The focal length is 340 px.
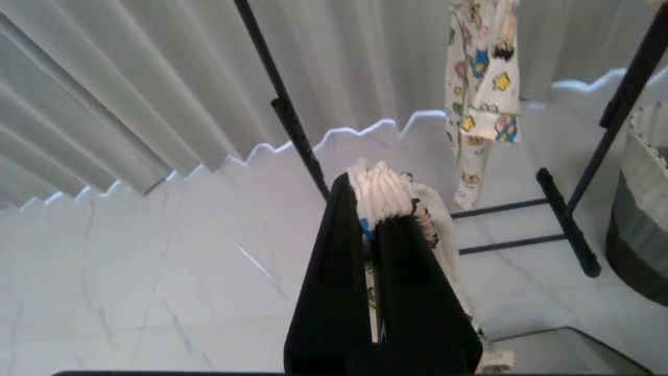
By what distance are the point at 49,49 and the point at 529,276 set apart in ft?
5.70

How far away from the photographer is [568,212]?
1.04m

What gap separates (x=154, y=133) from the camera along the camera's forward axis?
1454 mm

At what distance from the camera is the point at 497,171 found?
1.27 metres

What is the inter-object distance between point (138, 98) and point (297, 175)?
0.71 m

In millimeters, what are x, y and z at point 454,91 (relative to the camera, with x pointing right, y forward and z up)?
(263, 716, 214)

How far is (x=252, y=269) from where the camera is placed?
1.31 metres

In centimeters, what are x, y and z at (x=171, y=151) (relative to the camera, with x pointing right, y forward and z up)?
(-74.4, 155.2, 18.2)

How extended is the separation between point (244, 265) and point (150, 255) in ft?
1.55

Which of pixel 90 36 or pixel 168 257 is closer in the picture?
pixel 90 36

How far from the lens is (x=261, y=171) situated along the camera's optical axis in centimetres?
156.3

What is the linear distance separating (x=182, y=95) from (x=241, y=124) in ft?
0.90

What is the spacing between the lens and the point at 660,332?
87.9cm

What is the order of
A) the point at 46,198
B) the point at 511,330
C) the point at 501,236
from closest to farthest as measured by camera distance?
the point at 511,330
the point at 501,236
the point at 46,198

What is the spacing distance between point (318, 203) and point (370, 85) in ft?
1.75

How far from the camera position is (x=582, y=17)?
3.757 feet

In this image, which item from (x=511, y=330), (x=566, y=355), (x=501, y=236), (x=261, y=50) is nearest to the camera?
(x=261, y=50)

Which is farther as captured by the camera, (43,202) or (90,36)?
(43,202)

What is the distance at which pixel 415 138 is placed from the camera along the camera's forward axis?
1.46 meters

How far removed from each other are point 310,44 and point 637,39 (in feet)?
4.02

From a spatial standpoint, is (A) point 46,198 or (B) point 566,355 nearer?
(B) point 566,355

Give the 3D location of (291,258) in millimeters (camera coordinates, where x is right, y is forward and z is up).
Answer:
(-153, 1291, -258)

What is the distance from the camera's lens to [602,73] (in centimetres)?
135.0
